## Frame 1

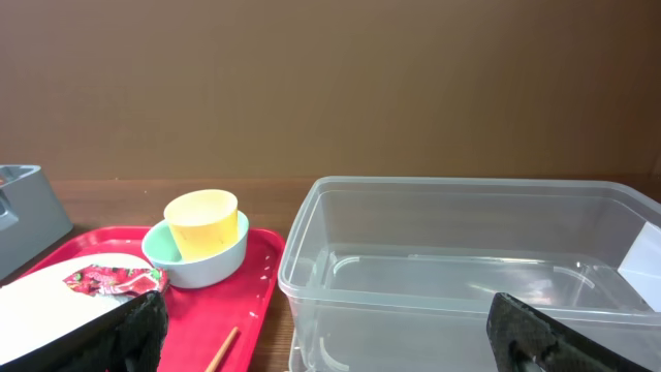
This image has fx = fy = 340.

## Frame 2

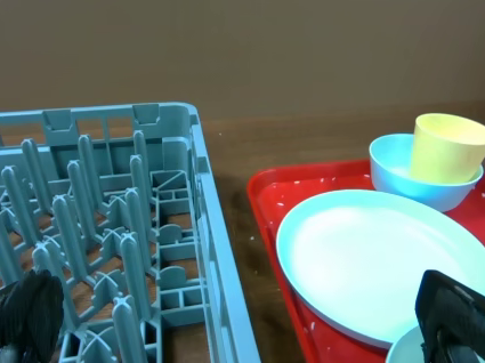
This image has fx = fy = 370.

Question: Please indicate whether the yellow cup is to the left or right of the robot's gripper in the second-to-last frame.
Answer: left

